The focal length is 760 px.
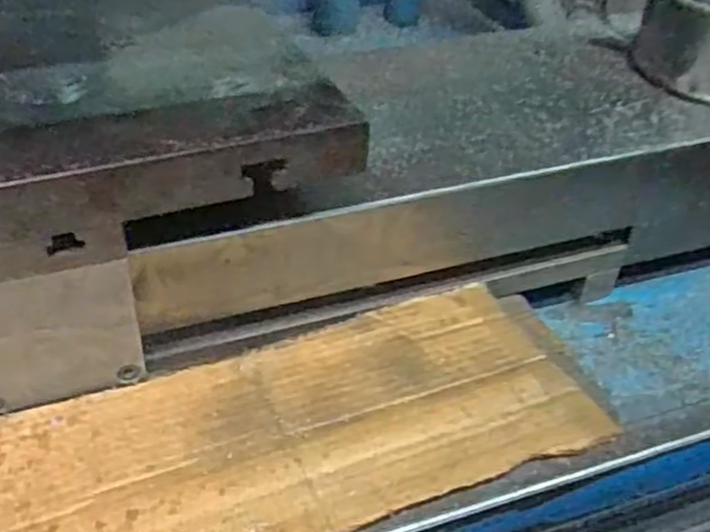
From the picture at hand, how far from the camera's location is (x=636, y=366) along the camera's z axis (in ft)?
1.96

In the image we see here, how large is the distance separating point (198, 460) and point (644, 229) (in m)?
0.39

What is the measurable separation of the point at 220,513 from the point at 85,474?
0.08m

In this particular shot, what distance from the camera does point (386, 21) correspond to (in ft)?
3.57

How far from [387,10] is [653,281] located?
596 mm

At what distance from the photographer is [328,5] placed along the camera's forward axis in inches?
41.33

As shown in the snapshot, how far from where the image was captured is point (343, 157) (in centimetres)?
42.5

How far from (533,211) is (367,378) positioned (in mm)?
174

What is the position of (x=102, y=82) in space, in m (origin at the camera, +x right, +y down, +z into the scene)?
(-0.149, -0.108, 0.435)

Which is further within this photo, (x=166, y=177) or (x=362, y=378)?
(x=362, y=378)

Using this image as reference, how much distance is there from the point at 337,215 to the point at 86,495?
221 millimetres

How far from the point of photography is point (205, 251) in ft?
1.45

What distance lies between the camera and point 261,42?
1.625 ft

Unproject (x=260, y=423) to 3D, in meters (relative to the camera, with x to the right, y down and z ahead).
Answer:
(-0.056, 0.092, 0.440)

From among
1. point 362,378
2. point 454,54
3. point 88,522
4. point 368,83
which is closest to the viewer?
point 88,522

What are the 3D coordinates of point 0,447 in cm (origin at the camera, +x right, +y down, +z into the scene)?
(-19.8, 10.2, 40.7)

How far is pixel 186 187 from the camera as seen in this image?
1.281ft

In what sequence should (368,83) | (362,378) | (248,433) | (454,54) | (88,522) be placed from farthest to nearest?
1. (454,54)
2. (368,83)
3. (362,378)
4. (248,433)
5. (88,522)

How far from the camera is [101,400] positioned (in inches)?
17.35

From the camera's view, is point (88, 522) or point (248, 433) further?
point (248, 433)

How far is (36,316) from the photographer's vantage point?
15.64 inches

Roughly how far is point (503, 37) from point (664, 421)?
0.38 metres

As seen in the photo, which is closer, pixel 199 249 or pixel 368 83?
pixel 199 249
